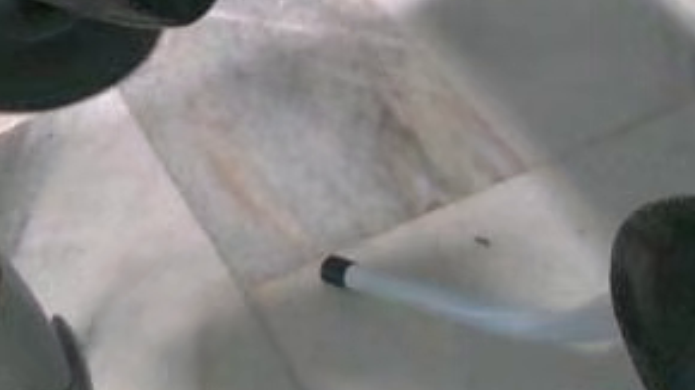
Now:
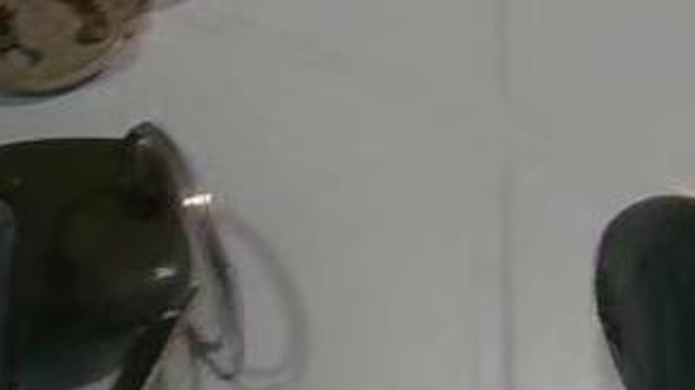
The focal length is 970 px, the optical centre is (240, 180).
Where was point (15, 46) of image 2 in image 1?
out of view
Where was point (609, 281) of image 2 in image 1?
on the gripper
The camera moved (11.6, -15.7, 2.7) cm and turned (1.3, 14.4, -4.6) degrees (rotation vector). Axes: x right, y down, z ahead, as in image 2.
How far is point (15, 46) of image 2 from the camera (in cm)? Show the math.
Same point in image 1: out of view, so can't triangulate
Estimated depth ~ 15.8 cm
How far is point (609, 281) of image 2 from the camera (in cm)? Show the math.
Same point in image 1: it moves with the camera, so can't triangulate
Estimated depth ~ 10.2 cm
